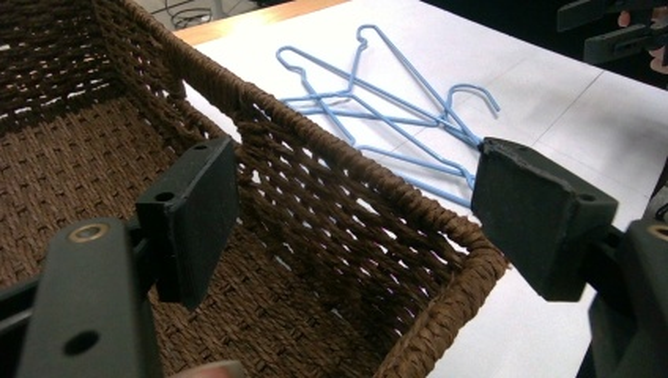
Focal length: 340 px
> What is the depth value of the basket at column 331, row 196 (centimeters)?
16.5 centimeters
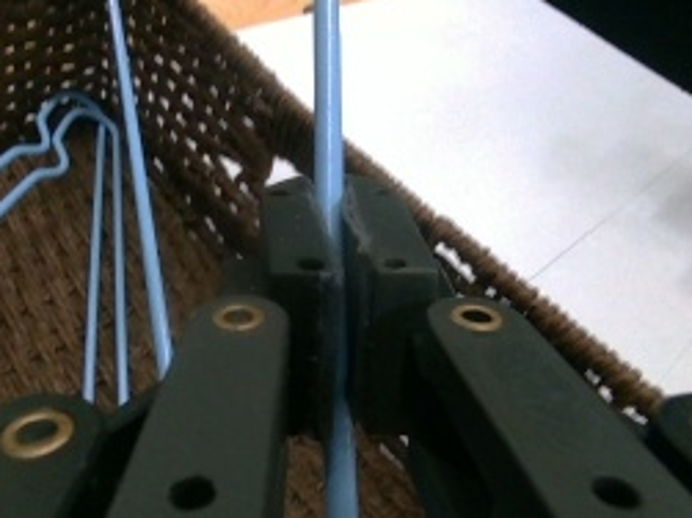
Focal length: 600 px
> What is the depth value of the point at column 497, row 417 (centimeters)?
6.3 centimeters
